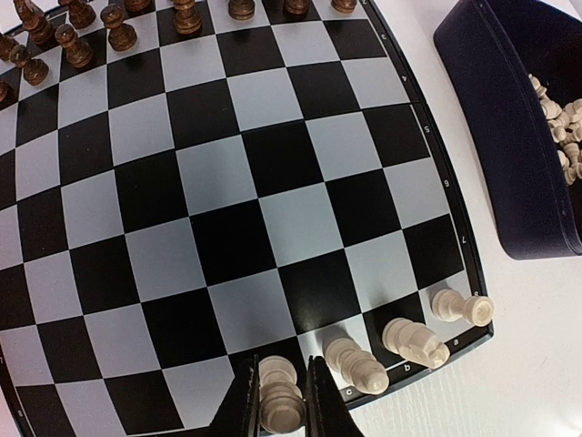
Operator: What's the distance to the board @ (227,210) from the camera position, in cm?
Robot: 13.5 cm.
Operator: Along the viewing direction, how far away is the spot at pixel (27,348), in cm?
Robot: 11.1 cm.
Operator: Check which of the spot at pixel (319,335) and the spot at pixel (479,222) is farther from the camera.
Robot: The spot at pixel (479,222).
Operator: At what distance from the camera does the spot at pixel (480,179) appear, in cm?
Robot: 17.1 cm.
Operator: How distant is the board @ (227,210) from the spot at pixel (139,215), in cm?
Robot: 4.1 cm.
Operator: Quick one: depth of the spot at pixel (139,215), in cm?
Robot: 12.9 cm.
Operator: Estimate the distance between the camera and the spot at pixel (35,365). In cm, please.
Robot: 11.0 cm.
